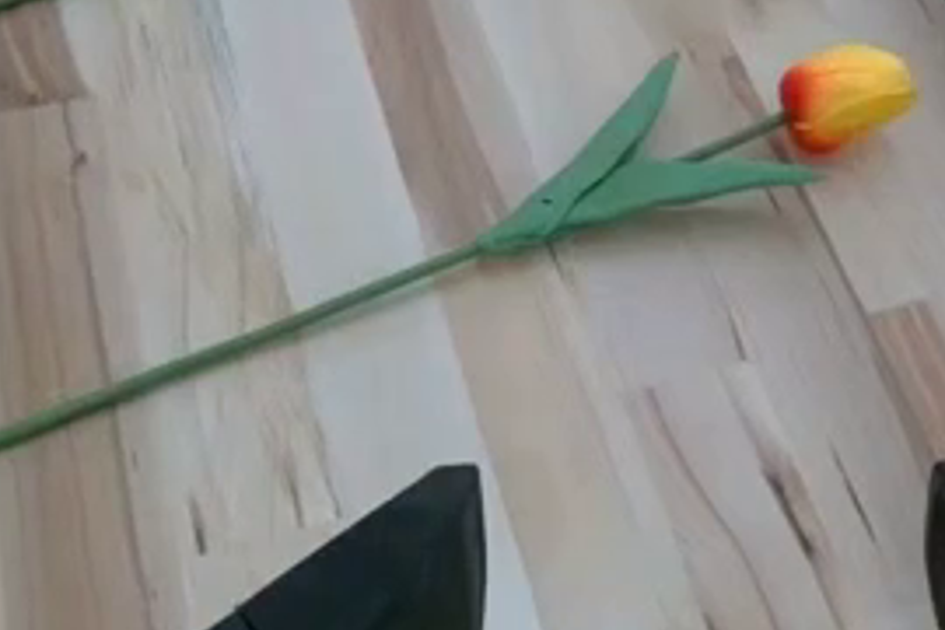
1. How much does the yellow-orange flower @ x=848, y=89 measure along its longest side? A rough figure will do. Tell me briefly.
around 4 cm
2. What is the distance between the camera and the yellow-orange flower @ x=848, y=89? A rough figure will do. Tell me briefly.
It's about 38 cm away.
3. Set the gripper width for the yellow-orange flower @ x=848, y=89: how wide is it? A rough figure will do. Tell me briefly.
Approximately 3 cm.
